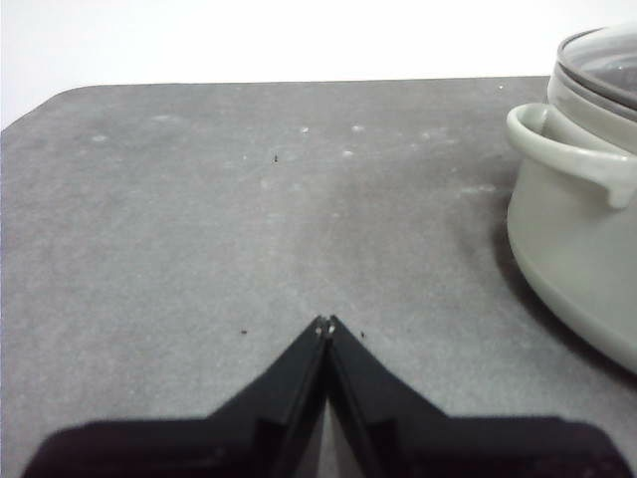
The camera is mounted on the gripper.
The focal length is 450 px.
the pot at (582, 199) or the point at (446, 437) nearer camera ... the point at (446, 437)
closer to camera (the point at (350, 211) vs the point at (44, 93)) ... the point at (350, 211)
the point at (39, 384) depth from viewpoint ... 9.7 inches
